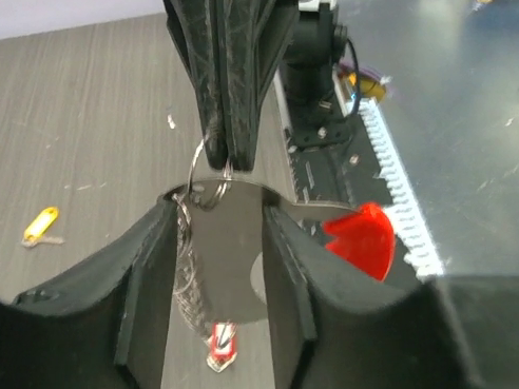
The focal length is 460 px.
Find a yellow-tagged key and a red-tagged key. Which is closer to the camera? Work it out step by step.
Yellow-tagged key: pixel (45, 217), depth ~ 56.0 cm
Red-tagged key: pixel (223, 341), depth ~ 43.8 cm
Comparison: 43.8 < 56.0
Answer: red-tagged key
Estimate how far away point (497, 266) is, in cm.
44.6
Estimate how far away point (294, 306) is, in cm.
8.2
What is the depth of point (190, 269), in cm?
15.0
